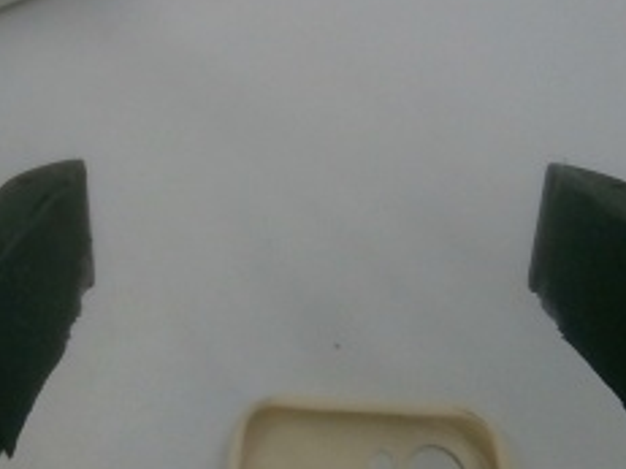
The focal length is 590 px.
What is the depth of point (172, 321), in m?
0.207
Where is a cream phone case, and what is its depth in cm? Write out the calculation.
Pixel: (364, 443)
Edge pixels: (234, 437), (499, 437)
Size in the image = 499 - 234 = 265 px
Real size ≈ 7.9 cm
Depth = focal length * real size / size in the image = 590 * 7.9 / 265 = 17.6 cm
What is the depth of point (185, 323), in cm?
20.6
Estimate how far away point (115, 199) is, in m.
0.241
